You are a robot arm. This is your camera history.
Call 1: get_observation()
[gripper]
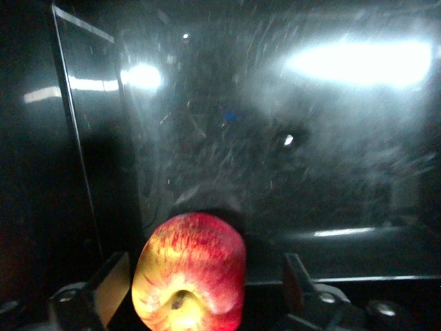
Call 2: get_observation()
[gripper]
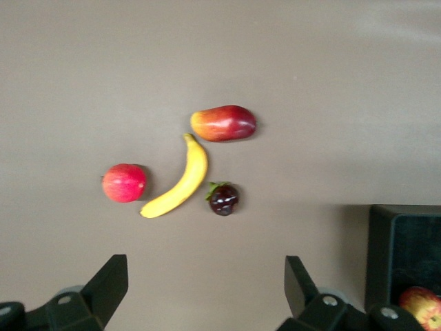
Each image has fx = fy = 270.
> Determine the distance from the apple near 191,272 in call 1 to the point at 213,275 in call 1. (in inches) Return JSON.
{"answer_in": 0.4}
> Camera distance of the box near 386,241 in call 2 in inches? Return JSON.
{"answer_in": 17.2}
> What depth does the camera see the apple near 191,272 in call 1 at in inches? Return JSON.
{"answer_in": 5.2}
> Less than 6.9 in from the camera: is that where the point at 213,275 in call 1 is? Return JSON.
{"answer": true}
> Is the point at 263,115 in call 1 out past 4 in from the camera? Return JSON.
{"answer": true}
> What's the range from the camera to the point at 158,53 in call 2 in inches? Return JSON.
{"answer_in": 20.9}
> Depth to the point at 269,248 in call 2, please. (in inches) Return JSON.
{"answer_in": 21.4}
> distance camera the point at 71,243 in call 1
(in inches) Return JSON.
{"answer_in": 8.3}
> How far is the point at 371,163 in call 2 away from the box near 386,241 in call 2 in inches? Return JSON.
{"answer_in": 5.8}
